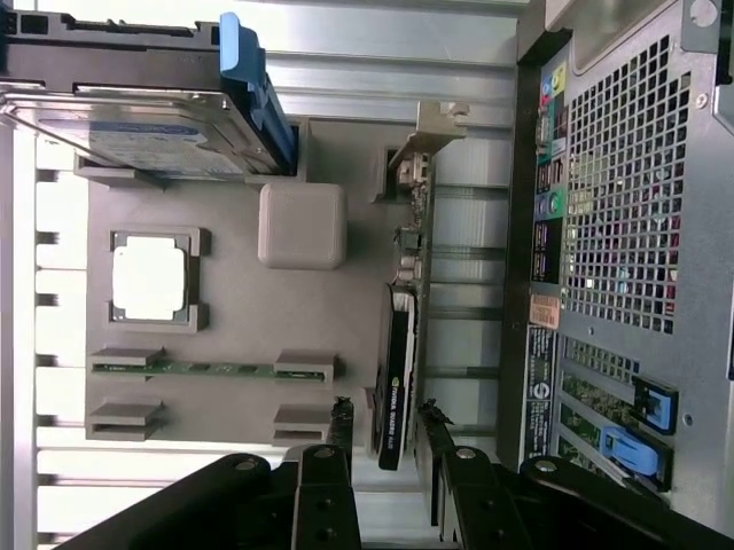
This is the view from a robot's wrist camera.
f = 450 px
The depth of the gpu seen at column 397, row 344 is 8.5 inches.
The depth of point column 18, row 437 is 11.6 inches.
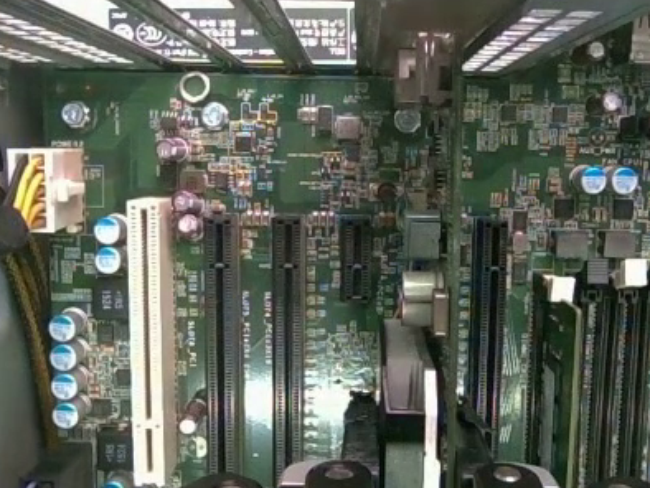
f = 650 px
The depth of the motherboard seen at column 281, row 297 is 8.1 inches.
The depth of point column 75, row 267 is 8.2 inches.
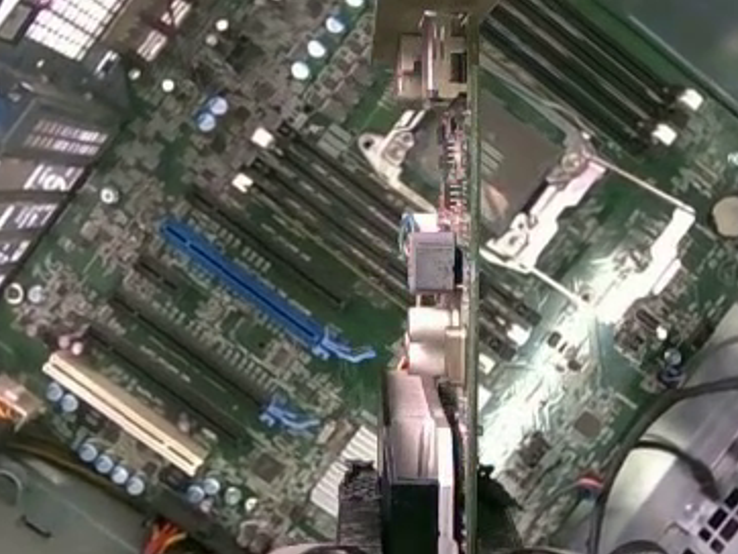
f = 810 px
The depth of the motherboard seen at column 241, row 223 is 14.9 inches.
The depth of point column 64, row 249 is 15.0 inches.
